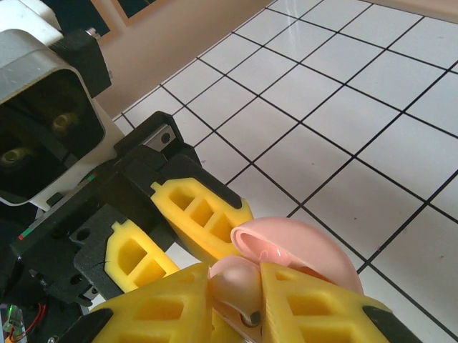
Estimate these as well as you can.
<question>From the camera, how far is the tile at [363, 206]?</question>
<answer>Approximately 0.340 meters</answer>
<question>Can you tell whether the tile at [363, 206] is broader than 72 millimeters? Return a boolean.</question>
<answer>True</answer>
